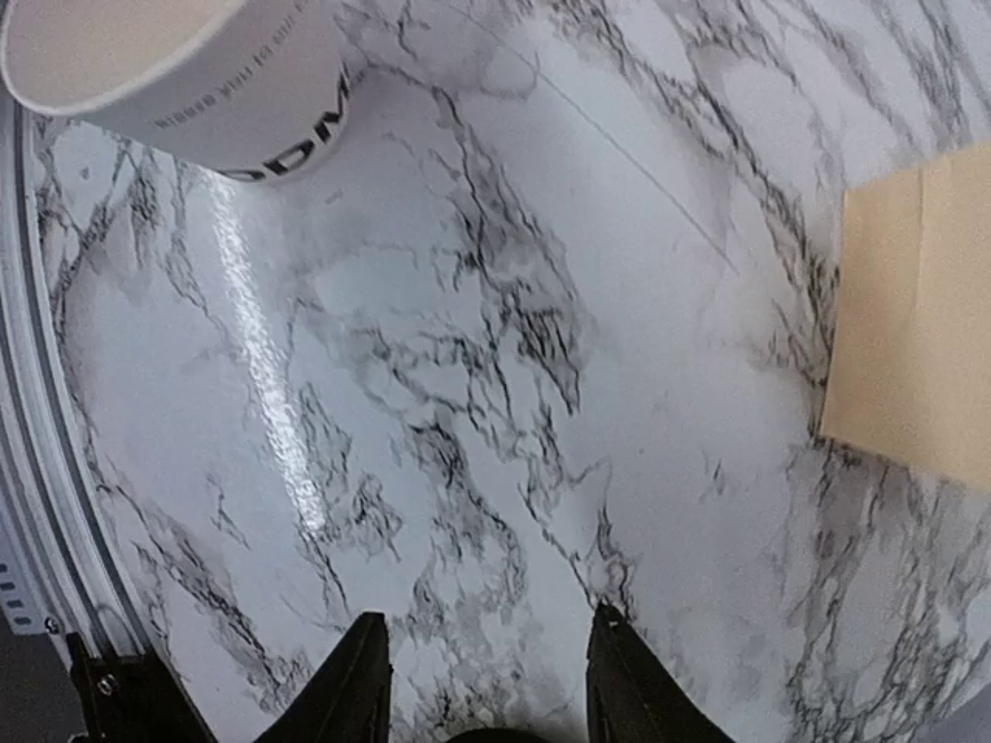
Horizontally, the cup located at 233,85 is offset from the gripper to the left.
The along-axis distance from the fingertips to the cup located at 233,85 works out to 0.057 m.
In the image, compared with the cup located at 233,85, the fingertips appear lower.
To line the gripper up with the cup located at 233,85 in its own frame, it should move 0.058 m left and 0.101 m up.
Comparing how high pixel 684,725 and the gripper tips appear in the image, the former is lower.
